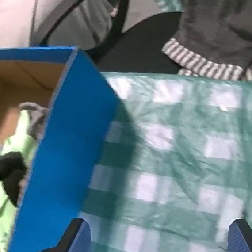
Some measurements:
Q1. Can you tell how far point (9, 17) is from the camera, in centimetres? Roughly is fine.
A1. 102 cm from the camera.

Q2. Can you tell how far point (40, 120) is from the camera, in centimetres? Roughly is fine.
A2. 30 cm from the camera.

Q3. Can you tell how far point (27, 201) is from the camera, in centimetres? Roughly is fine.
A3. 22 cm from the camera.

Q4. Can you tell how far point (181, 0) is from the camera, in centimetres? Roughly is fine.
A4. 60 cm from the camera.

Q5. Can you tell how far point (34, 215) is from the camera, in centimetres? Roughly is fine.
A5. 23 cm from the camera.

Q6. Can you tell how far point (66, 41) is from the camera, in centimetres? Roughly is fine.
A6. 113 cm from the camera.

